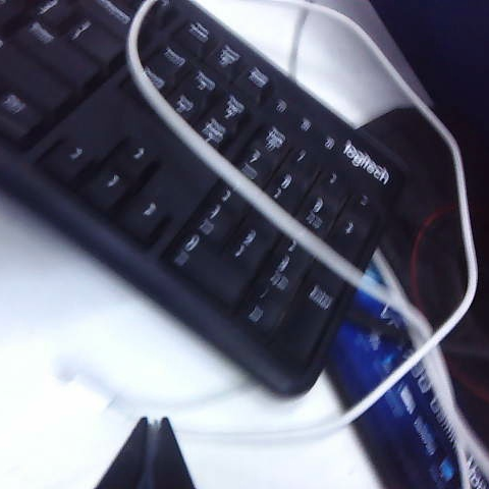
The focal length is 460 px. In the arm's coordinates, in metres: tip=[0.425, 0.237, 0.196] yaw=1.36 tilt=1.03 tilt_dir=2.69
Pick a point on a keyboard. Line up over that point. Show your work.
Keyboard: pixel (19, 87)
Spot straight below the gripper: (76, 438)
Gap right in the image ≈ -0.045 m
Gap up in the image ≈ 0.129 m
Image right, in the arm's axes = (cos(yaw), sin(yaw)) = (cos(1.36), sin(1.36)) = (0.209, 0.978)
Image up, in the arm's axes = (-sin(yaw), cos(yaw)) = (-0.978, 0.209)
Move = gap right · image right + gap up · image up = -0.045 · (0.209, 0.978) + 0.129 · (-0.978, 0.209) = (-0.136, -0.017) m
New position = tip + move = (0.425, 0.237) + (-0.136, -0.017) = (0.289, 0.220) m
Length of the move = √((-0.136)² + (-0.017)²) = 0.137 m
Lined up already (within 0.02 m)? 0.137 ≥ 0.02, so no
